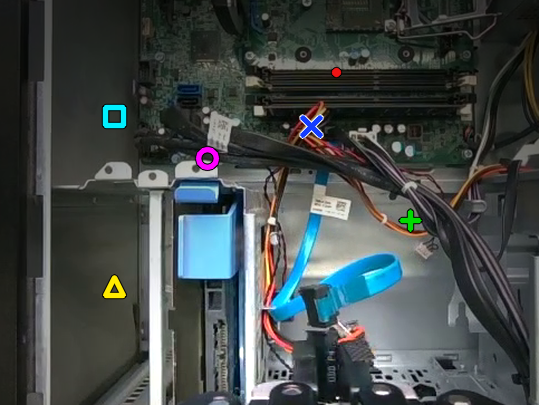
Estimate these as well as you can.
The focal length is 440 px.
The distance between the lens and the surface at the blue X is 25.5 centimeters.
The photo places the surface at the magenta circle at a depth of 26.6 centimeters.
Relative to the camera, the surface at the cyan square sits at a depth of 28.3 centimeters.
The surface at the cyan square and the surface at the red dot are 15.2 centimeters apart.
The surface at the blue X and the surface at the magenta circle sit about 6.4 centimeters from each other.
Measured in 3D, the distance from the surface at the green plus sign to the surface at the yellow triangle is 21.1 centimeters.
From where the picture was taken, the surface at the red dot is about 30.9 centimeters away.
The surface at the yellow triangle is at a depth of 29.4 centimeters.
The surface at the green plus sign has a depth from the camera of 32.5 centimeters.
